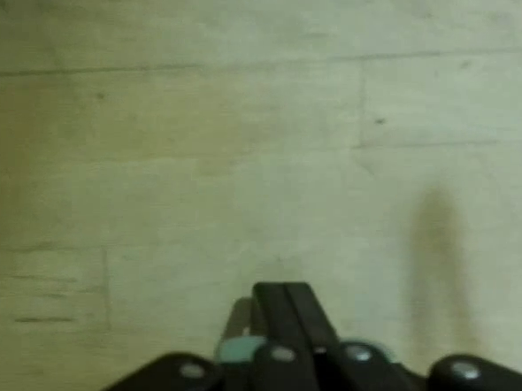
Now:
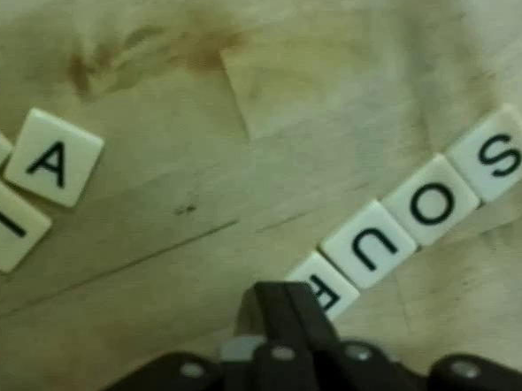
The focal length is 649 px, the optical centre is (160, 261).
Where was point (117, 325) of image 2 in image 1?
out of view
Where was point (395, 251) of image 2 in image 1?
out of view
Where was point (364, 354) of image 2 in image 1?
on the gripper
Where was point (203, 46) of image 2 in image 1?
out of view
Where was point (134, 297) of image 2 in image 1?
out of view
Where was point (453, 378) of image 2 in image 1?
on the gripper
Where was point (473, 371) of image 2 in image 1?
on the gripper
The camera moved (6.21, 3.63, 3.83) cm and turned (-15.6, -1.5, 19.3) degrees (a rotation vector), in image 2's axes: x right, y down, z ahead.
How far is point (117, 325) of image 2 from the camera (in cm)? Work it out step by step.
In image 1: out of view, so can't triangulate
Depth by eye ≈ 17.8 cm
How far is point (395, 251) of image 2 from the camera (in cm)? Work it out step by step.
In image 1: out of view, so can't triangulate
Depth by eye ≈ 16.8 cm
